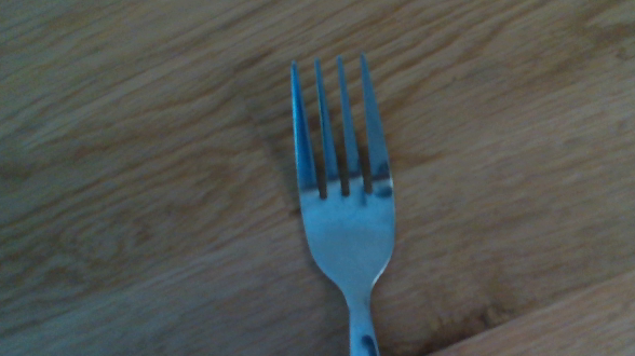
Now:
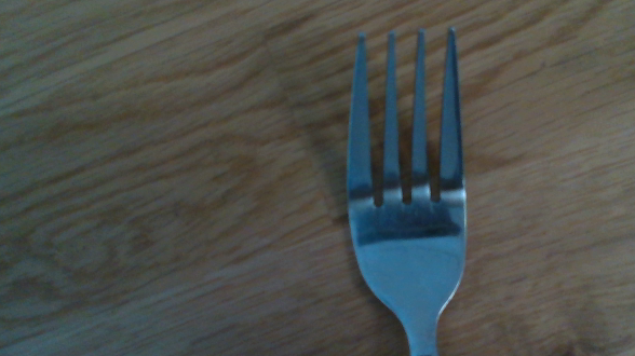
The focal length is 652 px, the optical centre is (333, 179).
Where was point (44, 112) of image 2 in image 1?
[70, 140]
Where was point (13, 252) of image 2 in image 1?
[48, 248]
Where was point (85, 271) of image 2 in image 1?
[101, 260]
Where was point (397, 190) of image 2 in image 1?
[338, 185]
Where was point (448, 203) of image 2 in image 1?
[379, 194]
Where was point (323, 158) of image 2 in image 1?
[280, 163]
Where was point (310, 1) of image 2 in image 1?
[268, 42]
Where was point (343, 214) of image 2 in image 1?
[297, 207]
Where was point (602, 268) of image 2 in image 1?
[509, 242]
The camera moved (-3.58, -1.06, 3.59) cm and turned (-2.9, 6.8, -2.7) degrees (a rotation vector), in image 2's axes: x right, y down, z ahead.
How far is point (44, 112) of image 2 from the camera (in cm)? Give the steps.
Match in image 1: (70, 140)
Lens distortion: small
With the camera's turn undone = (70, 140) rotated by (2.9, -6.8, 2.7) degrees = (-23, 88)
Disparity in x = -23 - 44 = -67 px
Pixels from centre = -23 - 333 = -356 px
Depth = (focal length * move right - pixels from centre * move ahead) / disparity = (652 * (-3.58) - (-356) * 3.59) / (-67) = (-2334.16 - (-1278.04)) / (-67) = -1056.12 / (-67) = 15.8 cm
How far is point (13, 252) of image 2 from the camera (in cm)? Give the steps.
Match in image 1: (48, 248)
Lens distortion: small
With the camera's turn undone = (48, 248) rotated by (2.9, -6.8, 2.7) degrees = (-51, 202)
Disparity in x = -51 - 13 = -64 px
Pixels from centre = -51 - 333 = -384 px
Depth = (focal length * move right - pixels from centre * move ahead) / disparity = (652 * (-3.58) - (-384) * 3.59) / (-64) = (-2334.16 - (-1378.56)) / (-64) = -955.6 / (-64) = 14.9 cm
